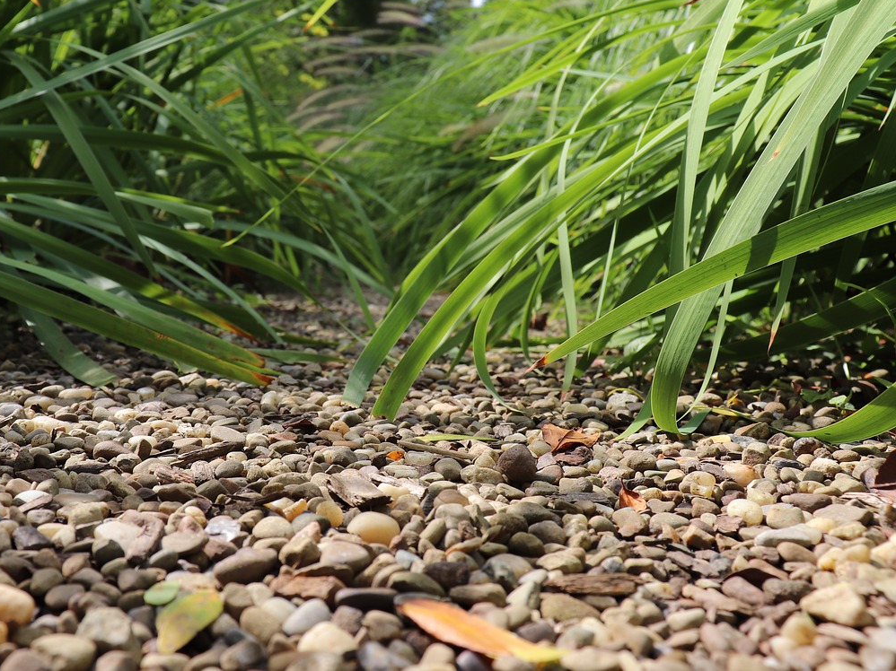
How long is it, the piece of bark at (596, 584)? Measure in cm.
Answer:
approx. 2.5 centimeters
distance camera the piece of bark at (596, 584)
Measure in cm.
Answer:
approx. 28.6 centimeters
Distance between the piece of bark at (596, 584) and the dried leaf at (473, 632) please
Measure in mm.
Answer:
approx. 45 millimeters
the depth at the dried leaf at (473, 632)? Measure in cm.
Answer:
approx. 25.8 centimeters
